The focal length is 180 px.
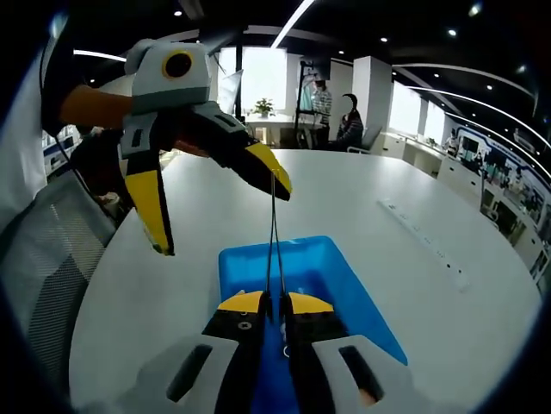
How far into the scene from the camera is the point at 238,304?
0.285ft

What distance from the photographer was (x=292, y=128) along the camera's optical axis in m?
2.57

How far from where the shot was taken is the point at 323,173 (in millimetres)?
512

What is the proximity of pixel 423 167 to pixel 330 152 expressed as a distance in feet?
8.81

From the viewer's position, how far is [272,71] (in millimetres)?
3065

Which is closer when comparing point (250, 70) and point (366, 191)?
point (366, 191)

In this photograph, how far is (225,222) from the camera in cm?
29.5

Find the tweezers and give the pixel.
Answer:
(273, 228)

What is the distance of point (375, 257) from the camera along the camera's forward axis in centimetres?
23.9

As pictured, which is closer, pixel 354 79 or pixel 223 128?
pixel 223 128

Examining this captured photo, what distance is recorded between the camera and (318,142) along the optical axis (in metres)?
2.27

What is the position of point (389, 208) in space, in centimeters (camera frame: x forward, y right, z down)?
(36.4, 26.0, -0.7)

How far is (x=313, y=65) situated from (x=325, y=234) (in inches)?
72.61

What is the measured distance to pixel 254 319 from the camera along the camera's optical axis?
0.240ft

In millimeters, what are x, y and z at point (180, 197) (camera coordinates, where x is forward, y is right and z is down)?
(356, -211, -29)

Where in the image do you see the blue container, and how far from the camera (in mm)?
[344, 285], 162 mm

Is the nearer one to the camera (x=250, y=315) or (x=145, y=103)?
(x=250, y=315)

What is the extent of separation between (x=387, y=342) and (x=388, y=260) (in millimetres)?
163

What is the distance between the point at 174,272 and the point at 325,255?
0.19m
